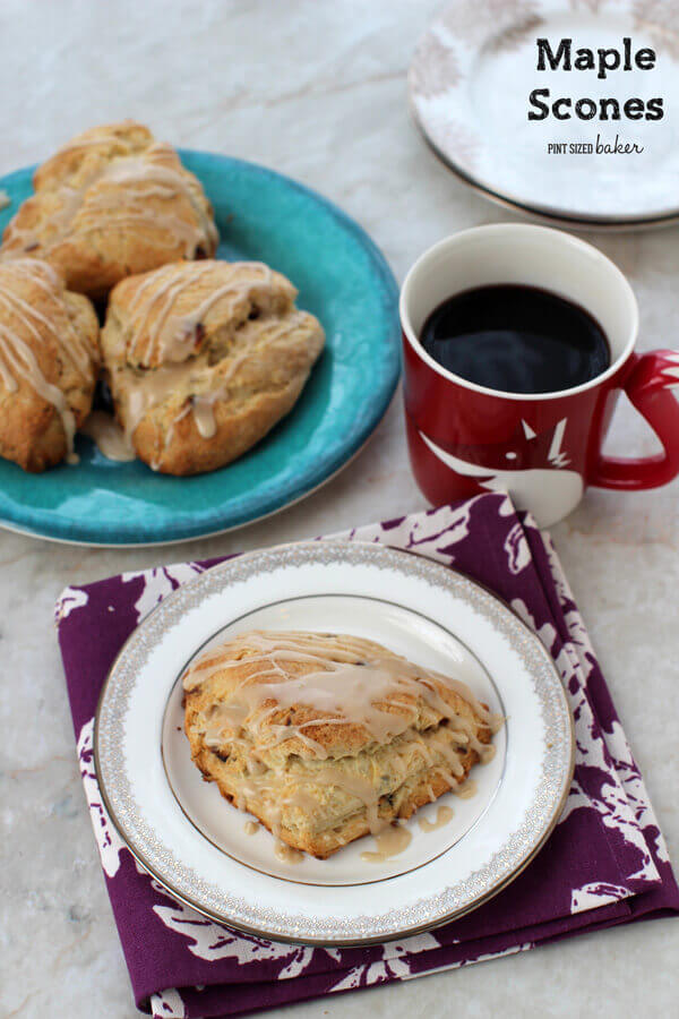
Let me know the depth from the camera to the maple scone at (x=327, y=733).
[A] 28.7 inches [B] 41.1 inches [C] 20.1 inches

C

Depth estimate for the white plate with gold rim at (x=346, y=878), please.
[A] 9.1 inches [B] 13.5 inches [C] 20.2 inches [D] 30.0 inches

C

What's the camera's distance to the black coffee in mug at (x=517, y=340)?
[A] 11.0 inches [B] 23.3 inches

B

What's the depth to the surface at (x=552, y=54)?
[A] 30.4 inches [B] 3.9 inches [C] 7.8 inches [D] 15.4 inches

A

